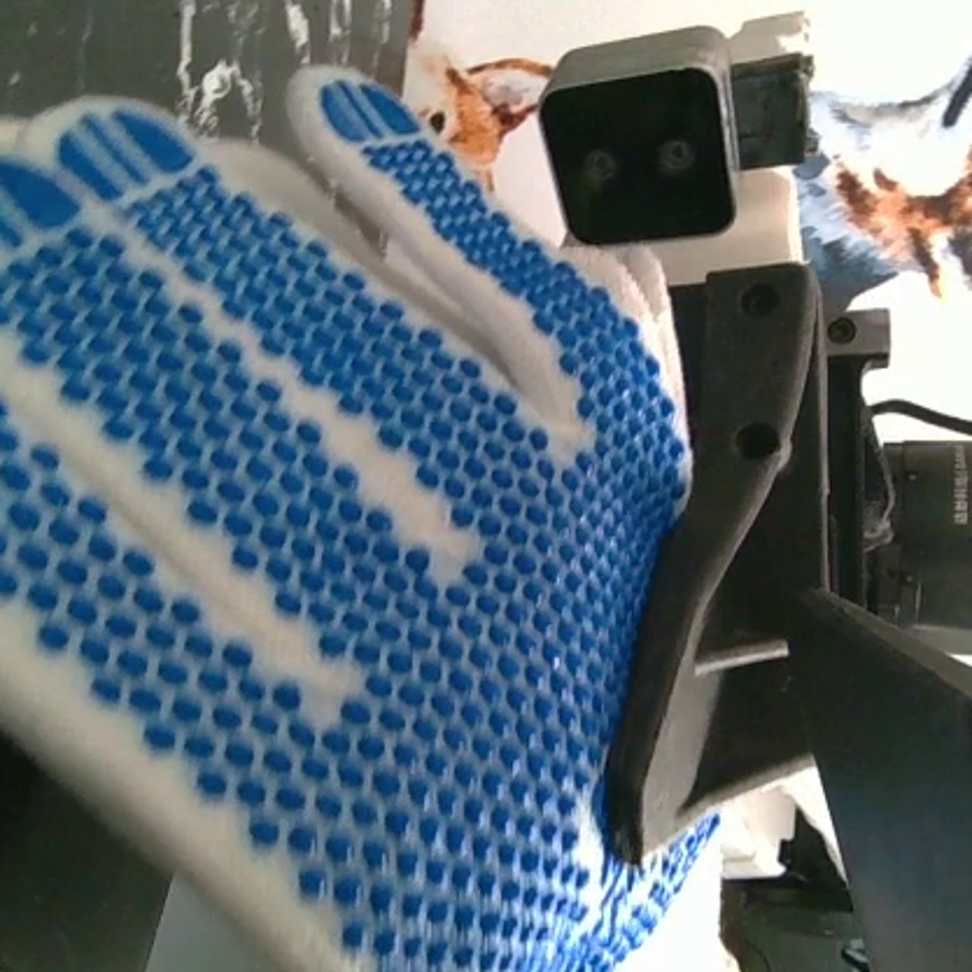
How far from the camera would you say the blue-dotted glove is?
9.9 cm
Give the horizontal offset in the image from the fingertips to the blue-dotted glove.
2.4 cm left
